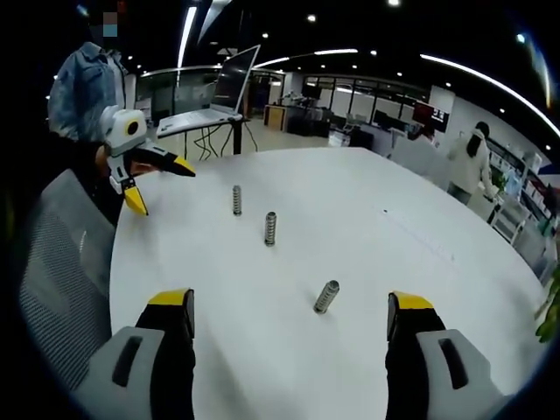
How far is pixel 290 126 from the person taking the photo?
4.619 m

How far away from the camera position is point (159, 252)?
0.239m

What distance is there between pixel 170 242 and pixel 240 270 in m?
0.134

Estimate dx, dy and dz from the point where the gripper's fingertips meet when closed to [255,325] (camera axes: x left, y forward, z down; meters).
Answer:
(0.041, 0.055, 0.064)

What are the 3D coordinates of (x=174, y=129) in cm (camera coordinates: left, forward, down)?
(31.1, 40.2, -23.0)

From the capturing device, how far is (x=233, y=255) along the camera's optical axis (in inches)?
10.30

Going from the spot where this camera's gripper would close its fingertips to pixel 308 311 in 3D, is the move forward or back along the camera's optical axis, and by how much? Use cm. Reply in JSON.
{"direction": "forward", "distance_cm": 7.7}

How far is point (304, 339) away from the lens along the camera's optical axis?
17.2cm

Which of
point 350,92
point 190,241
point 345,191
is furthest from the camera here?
point 350,92

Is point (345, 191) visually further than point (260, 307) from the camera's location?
Yes

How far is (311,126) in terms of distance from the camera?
15.460 feet

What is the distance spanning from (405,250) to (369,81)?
621.5 centimetres

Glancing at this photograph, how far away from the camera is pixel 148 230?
272 millimetres

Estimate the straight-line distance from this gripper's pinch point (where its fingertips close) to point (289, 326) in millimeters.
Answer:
89

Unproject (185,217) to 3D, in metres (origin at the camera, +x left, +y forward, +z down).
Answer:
(0.195, 0.318, 0.007)

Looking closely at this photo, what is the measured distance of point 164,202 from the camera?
0.347 meters

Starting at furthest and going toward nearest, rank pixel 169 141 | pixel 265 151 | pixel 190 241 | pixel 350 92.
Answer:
pixel 350 92
pixel 169 141
pixel 265 151
pixel 190 241

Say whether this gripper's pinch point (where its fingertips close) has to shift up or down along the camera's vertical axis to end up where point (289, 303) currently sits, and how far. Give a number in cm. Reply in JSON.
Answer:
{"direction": "down", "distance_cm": 4.9}

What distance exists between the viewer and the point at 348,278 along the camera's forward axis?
0.250 m

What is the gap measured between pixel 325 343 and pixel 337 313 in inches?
1.74

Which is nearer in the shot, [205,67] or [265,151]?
[265,151]

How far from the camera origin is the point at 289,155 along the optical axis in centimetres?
68.6

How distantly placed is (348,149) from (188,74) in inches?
234.50

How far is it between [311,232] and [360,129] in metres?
4.692

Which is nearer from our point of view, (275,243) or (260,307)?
(260,307)

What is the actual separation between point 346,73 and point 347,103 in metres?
1.077

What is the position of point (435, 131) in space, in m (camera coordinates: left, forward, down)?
(-2.385, 2.071, -1.329)
